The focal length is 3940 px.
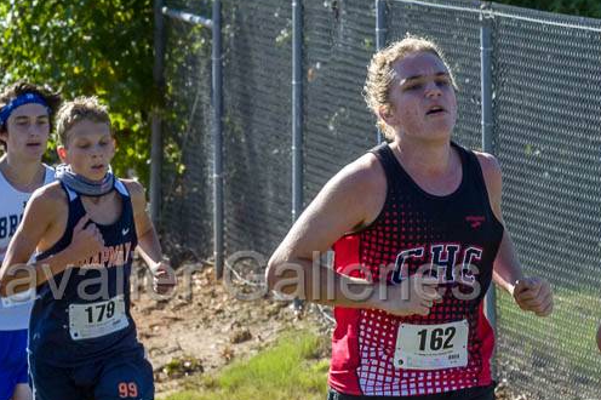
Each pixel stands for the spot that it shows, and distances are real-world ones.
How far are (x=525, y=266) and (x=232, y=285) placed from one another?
33.2ft

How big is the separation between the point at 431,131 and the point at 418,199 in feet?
0.69

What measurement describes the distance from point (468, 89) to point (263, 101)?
764 cm

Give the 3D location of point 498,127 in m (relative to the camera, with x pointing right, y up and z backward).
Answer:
(1.25, 0.45, -24.94)

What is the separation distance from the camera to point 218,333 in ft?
105

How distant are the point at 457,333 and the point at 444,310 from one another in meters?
0.10

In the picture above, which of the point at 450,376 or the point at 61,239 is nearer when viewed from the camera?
the point at 450,376

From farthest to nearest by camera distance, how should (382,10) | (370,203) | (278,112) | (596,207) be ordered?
(278,112) → (382,10) → (596,207) → (370,203)

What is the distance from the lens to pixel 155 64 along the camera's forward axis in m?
37.9

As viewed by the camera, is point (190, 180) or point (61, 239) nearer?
point (61, 239)

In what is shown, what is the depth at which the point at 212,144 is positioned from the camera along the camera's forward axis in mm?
35415

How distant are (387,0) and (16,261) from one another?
11589 millimetres

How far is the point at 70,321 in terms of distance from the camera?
54.0 ft

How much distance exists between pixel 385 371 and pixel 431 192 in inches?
22.1

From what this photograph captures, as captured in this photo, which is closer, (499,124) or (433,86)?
(433,86)

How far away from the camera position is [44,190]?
52.4 ft

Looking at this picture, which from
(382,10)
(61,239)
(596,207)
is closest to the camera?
(61,239)

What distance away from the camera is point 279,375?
28.5 m

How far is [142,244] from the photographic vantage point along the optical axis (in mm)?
16880

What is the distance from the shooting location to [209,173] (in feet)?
119

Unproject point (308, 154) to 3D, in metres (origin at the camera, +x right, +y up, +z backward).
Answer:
(0.06, 0.36, -31.18)

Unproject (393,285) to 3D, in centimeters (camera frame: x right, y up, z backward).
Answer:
(28, -25, -1173)

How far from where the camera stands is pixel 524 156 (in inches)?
966
